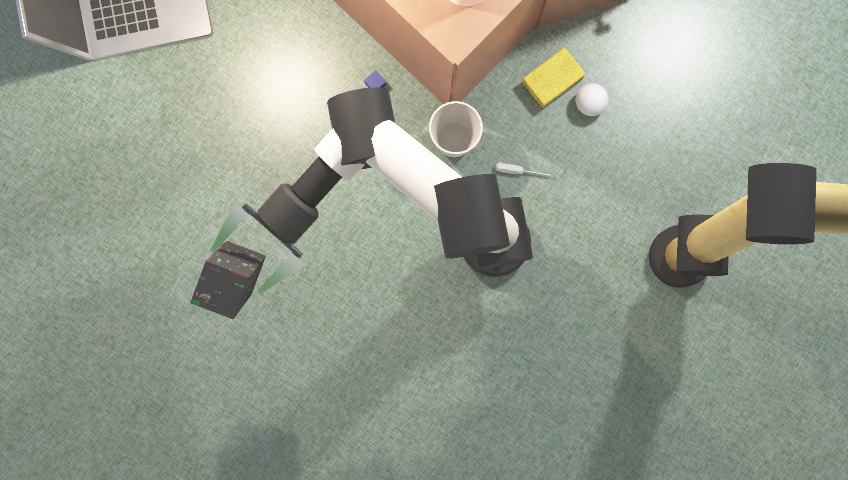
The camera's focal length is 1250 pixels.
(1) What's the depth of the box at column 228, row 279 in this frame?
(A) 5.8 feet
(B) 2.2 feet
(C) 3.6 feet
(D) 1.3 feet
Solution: (A)
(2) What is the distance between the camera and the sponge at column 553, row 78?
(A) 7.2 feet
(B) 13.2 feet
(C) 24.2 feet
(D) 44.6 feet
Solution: (A)
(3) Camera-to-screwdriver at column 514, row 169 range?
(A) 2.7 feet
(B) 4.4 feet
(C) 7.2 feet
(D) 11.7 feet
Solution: (C)
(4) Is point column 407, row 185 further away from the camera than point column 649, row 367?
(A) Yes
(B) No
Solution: (B)
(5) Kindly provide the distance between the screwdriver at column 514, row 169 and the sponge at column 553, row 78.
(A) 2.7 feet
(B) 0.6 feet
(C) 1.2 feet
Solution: (B)
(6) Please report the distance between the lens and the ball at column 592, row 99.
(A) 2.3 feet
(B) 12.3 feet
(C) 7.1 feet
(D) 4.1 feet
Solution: (C)
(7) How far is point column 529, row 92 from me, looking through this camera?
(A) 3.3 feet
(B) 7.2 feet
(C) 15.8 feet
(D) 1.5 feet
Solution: (B)
